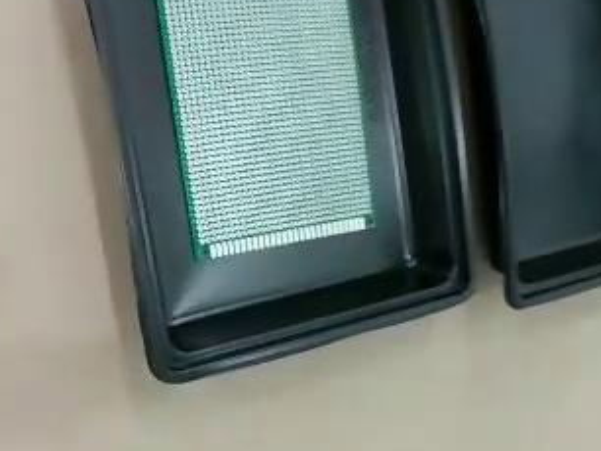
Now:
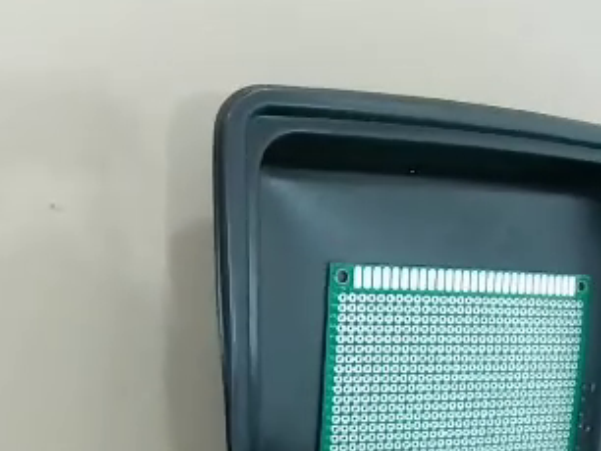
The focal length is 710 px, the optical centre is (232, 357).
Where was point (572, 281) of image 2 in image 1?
out of view
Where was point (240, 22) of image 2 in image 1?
out of view
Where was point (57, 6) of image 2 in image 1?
out of view
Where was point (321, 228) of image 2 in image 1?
out of view
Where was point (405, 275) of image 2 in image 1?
out of view
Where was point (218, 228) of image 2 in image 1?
out of view
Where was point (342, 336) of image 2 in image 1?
out of view
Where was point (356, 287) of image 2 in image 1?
out of view
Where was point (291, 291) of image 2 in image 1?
out of view
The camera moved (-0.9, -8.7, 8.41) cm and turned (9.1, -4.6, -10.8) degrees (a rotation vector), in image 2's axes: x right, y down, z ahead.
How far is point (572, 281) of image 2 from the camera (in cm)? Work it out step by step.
Same point in image 1: out of view, so can't triangulate
Estimated depth ~ 18.1 cm
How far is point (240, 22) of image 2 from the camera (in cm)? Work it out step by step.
Same point in image 1: out of view, so can't triangulate
Estimated depth ~ 15.3 cm
